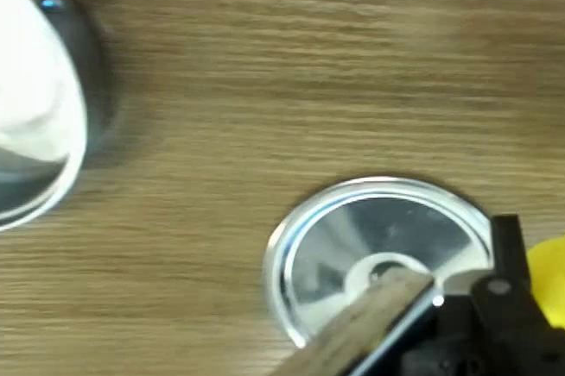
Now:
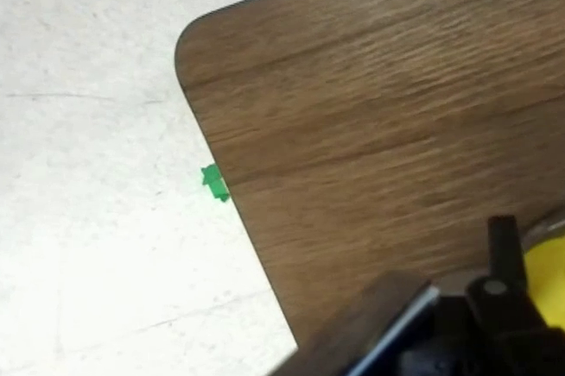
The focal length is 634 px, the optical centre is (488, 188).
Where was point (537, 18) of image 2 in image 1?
out of view
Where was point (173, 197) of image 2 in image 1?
out of view
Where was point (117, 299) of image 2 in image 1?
out of view
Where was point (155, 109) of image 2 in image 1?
out of view
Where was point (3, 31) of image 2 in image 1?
out of view
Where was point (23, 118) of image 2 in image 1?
out of view
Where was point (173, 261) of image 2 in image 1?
out of view
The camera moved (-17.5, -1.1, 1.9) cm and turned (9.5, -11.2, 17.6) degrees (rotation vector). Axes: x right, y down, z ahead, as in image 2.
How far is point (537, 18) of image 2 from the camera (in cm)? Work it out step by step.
Same point in image 1: out of view, so can't triangulate
Estimated depth ≈ 20.5 cm
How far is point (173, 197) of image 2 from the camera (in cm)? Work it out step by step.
Same point in image 1: out of view, so can't triangulate
Estimated depth ≈ 100.7 cm
